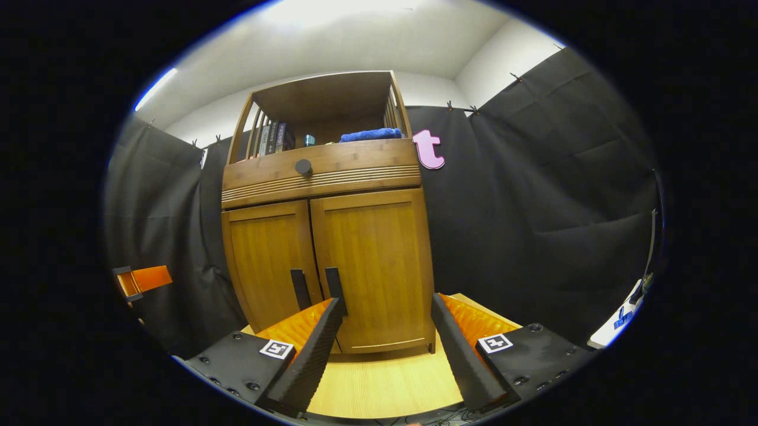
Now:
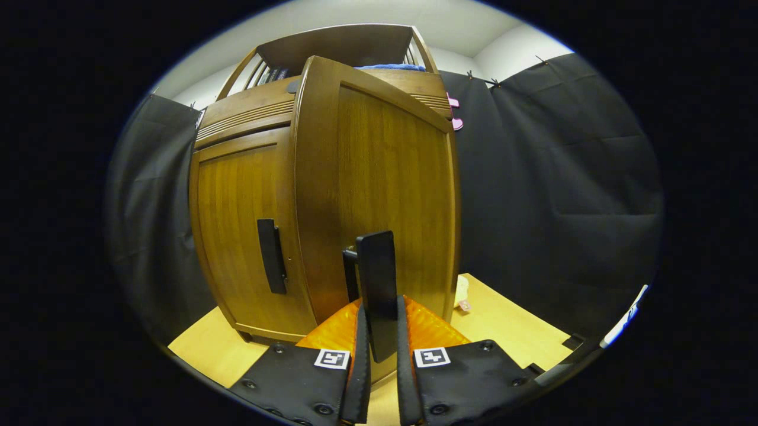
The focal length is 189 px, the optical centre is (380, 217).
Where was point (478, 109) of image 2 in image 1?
[458, 143]
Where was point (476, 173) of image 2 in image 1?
[459, 204]
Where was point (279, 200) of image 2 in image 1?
[303, 256]
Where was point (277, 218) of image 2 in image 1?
[303, 268]
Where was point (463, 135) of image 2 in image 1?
[445, 173]
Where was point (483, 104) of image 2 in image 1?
[463, 136]
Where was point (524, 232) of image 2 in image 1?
[509, 252]
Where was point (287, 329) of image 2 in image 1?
hidden
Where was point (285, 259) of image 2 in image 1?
[310, 294]
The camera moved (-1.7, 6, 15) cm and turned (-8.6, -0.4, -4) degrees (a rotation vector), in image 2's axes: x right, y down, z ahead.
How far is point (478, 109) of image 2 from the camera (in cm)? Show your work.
Match in image 1: (458, 143)
Lens distortion: too large to triangulate
Depth ≈ 85.7 cm
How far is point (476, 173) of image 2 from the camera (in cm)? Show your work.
Match in image 1: (459, 204)
Lens distortion: too large to triangulate
Depth ≈ 90.4 cm
